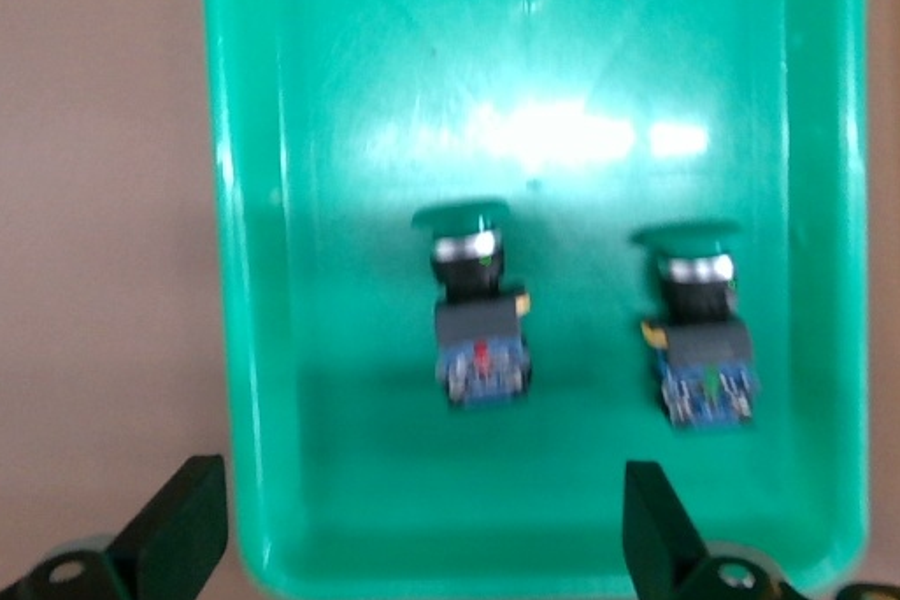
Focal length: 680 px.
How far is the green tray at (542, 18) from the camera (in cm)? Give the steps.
Actual span ≈ 25.0 cm
Edges: (218, 207), (864, 203)
Apparent span = √((864 - 218)² + (207 - 203)²) = 646 px
Depth = focal length × actual span / apparent span = 680 × 25.0 / 646 = 26.3 cm
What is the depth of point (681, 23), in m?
0.279
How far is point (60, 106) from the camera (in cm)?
29.1
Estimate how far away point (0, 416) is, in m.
0.300
